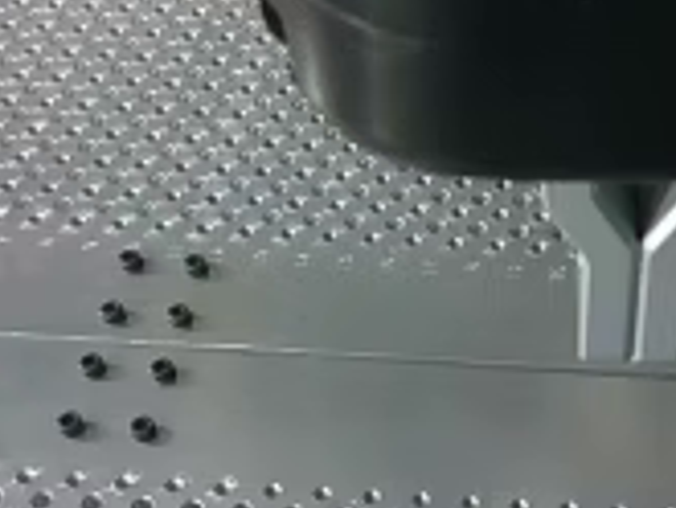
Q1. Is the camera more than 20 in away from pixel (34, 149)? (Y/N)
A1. Y

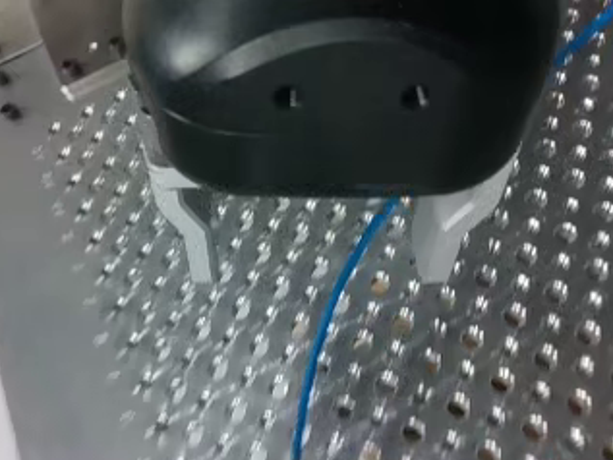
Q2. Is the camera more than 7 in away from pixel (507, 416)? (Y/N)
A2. Y

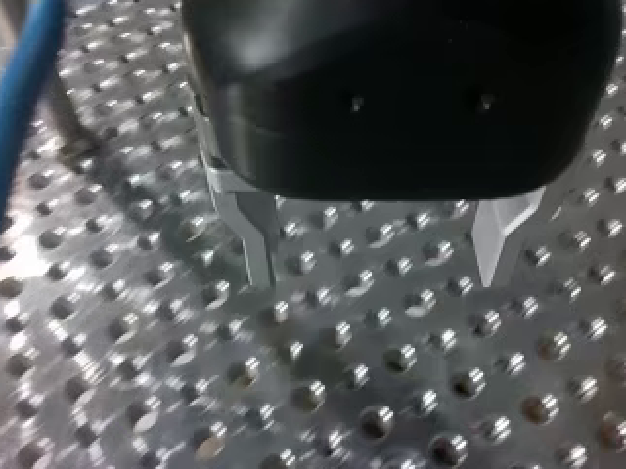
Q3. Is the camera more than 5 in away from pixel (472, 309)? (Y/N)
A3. Y

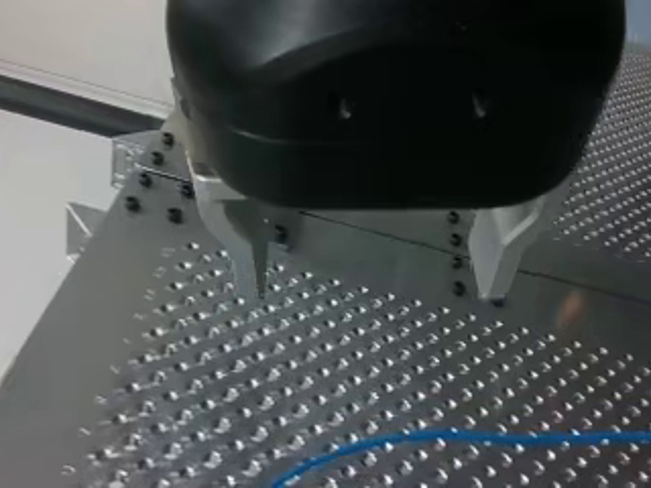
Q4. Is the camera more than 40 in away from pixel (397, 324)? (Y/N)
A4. N

